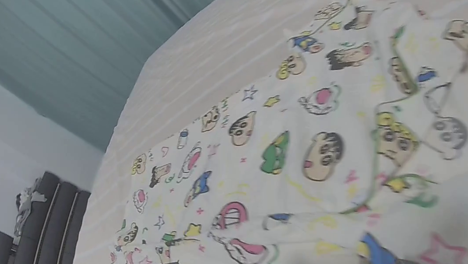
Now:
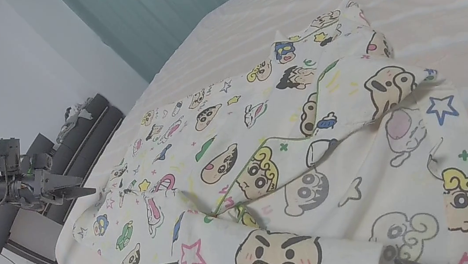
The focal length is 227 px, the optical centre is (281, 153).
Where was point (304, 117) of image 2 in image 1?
[398, 78]
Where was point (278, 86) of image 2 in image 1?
[332, 68]
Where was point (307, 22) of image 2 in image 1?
[307, 19]
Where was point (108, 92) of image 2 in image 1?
[56, 167]
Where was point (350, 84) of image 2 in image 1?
[428, 40]
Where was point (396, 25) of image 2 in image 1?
[407, 1]
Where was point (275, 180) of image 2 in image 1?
[413, 138]
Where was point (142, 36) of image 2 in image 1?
[79, 99]
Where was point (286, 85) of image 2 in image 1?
[341, 65]
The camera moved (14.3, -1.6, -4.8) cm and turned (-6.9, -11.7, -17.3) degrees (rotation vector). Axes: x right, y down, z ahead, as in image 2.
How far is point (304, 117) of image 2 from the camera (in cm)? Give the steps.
Match in image 1: (398, 78)
Lens distortion: too large to triangulate
Depth ≈ 20.7 cm
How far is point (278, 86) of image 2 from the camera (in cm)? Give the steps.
Match in image 1: (332, 68)
Lens distortion: small
Without the rotation = (332, 68) rotated by (6.9, 11.7, 17.3) degrees = (419, 56)
Disparity in x = 419 − 278 = 141 px
Pixels from centre = 419 − 281 = 138 px
Depth = (focal length × move right − pixels from centre × move ahead) / disparity = (227 × 14.3 − 138 × (-4.8)) / 141 = (3246.1 − (-662.4)) / 141 = 3908.5 / 141 = 27.7 cm
